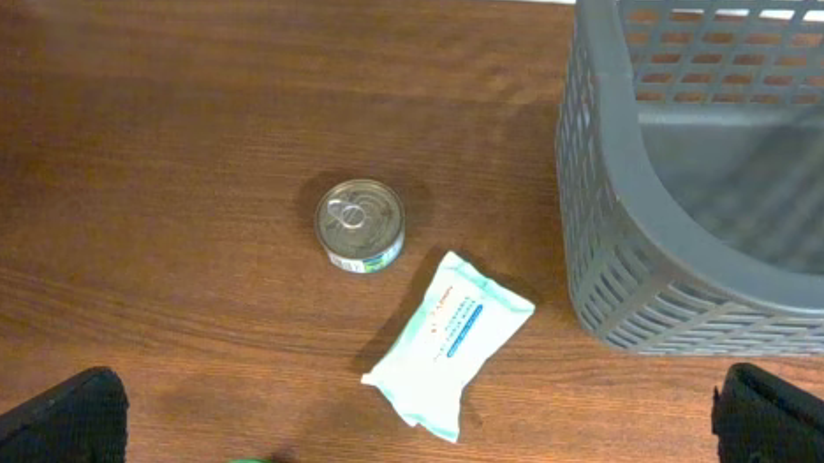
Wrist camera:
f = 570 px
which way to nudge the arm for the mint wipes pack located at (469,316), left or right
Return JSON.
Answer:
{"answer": "right"}
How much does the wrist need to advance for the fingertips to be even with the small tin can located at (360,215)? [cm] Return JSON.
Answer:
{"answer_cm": 35.7}
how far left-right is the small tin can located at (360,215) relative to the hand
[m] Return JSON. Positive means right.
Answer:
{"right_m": -0.069}
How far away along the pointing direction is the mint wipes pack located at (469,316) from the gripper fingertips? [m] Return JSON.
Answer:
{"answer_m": 0.292}
